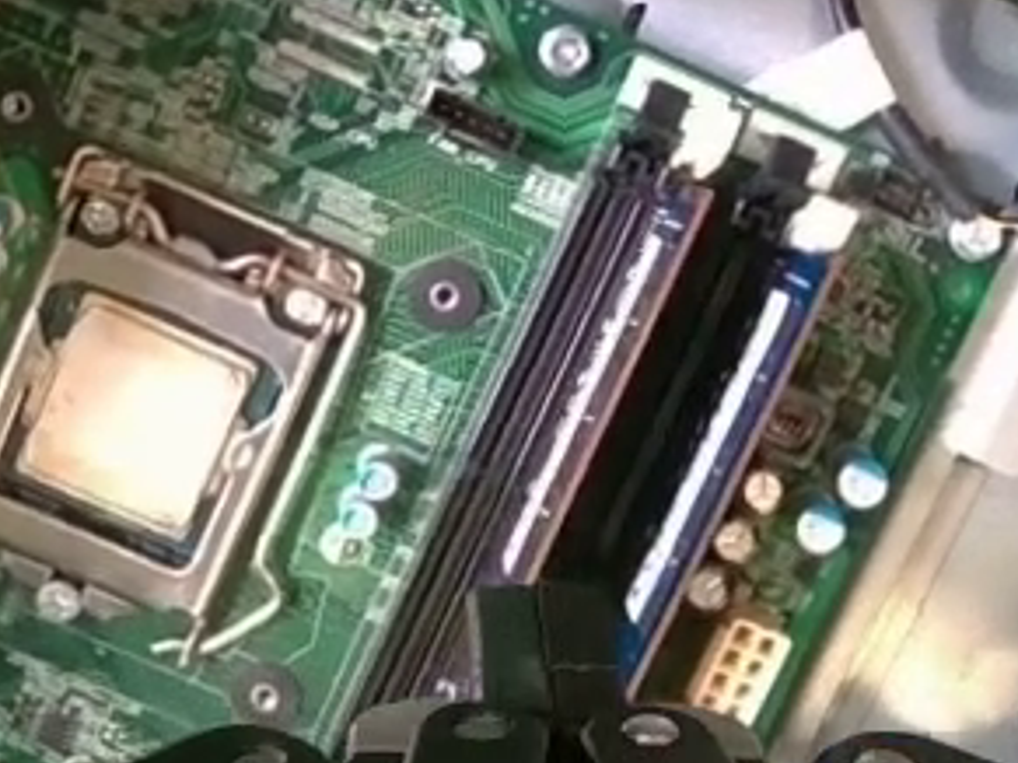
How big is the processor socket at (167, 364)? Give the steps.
Physical size ≈ 6.7 cm
Opposite edges: (76, 578), (235, 208)
Size in pixels = √((235 − 76)² + (578 − 208)²) = 403 px
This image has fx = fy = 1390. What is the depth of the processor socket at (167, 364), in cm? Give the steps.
Depth = focal length × physical size / size in pixels = 1390 × 6.7 / 403 = 23.1 cm
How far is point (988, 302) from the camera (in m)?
0.231
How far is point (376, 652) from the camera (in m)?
0.230
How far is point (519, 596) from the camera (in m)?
0.153
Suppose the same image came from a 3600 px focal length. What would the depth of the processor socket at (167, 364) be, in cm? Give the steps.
Depth = focal length × physical size / size in pixels = 3600 × 6.7 / 403 = 59.9 cm
